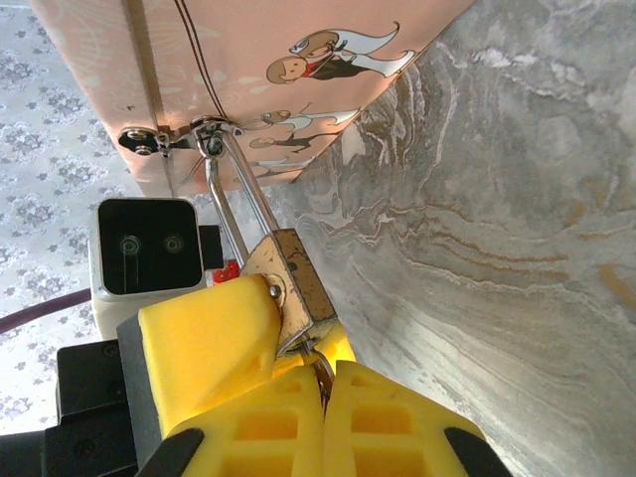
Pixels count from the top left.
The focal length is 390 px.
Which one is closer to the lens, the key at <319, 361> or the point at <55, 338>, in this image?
Pretty sure it's the key at <319, 361>.
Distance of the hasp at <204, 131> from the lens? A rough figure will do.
Depth: 12 cm.
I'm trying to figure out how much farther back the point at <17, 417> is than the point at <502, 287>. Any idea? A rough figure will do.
by 49 cm
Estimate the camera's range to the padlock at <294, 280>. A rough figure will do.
The padlock at <294, 280> sits about 9 cm away.
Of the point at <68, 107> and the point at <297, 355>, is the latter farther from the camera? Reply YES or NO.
NO.
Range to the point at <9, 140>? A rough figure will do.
61 cm.
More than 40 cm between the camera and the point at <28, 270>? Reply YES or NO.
YES.
